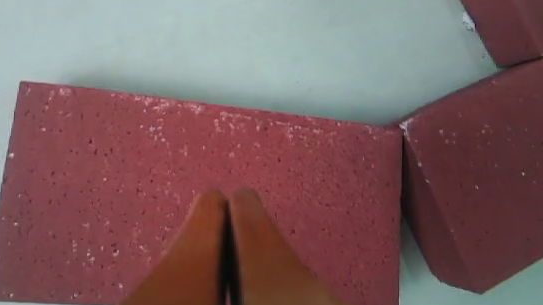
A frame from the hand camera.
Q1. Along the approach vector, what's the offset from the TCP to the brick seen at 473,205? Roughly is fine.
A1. ~17 centimeters

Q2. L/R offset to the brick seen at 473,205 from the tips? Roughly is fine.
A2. right by 16 centimeters

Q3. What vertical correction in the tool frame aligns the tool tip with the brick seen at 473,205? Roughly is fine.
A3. down by 11 centimeters

